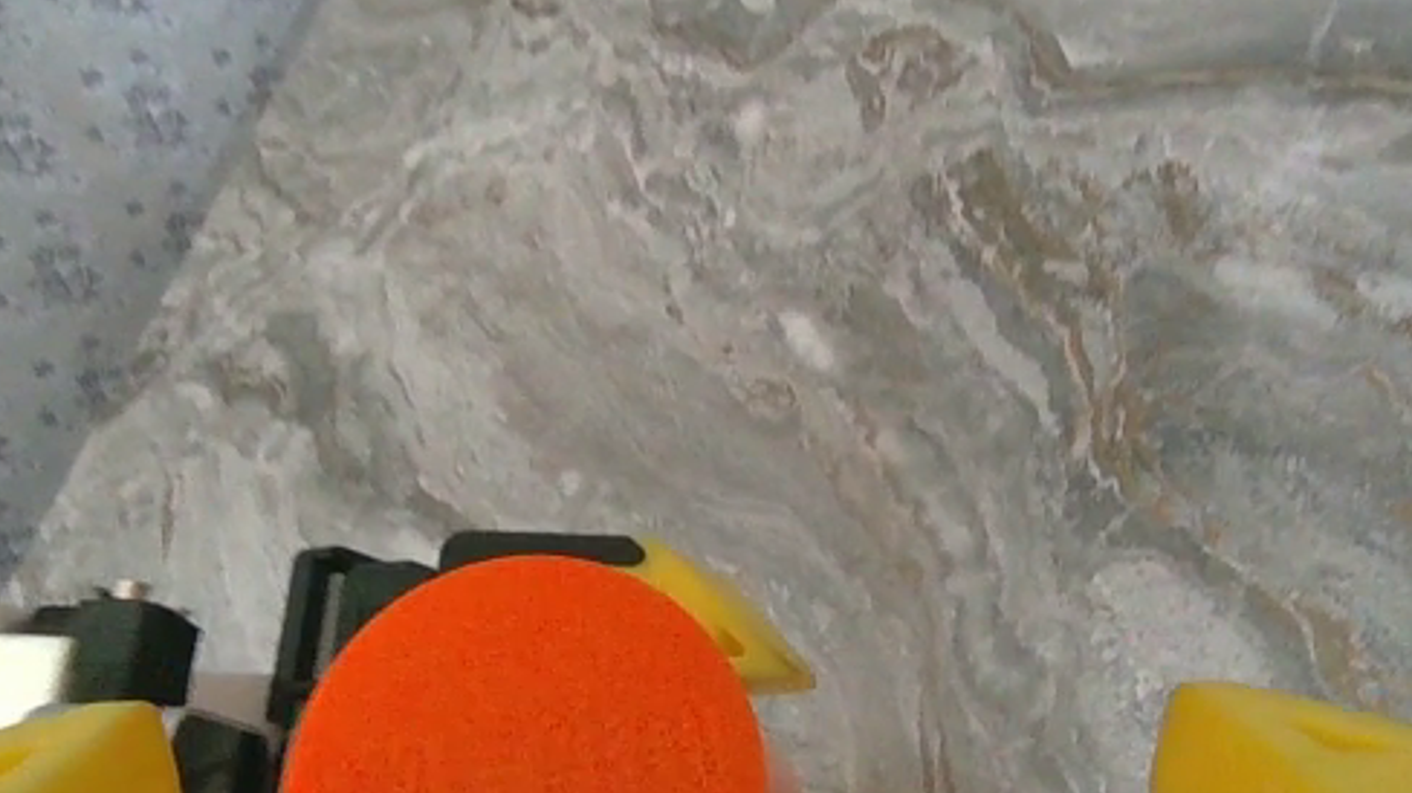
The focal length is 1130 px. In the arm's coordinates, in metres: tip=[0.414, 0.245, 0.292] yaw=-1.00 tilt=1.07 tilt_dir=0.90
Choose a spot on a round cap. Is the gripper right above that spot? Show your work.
Round cap: at (528, 788)
Where the gripper would land: (791, 784)
Error right in the picture ≈ -0.024 m
Error up in the picture ≈ 0.001 m
Picture right, in the arm's axes = (cos(yaw), sin(yaw)) = (cos(-1.00), sin(-1.00)) = (0.540, -0.841)
Picture up, in the arm's axes = (-sin(yaw), cos(yaw)) = (0.841, 0.540)
Move = error right × picture right + error up × picture up = -0.024 × (0.540, -0.841) + 0.001 × (0.841, 0.540) = (-0.012, 0.021) m
New position = tip + move = (0.414, 0.245) + (-0.012, 0.021) = (0.402, 0.266) m
Length of the move = √((-0.012)² + 0.021²) = 0.024 m
Lined up (within 0.02 m)? 0.024 ≥ 0.02, so no
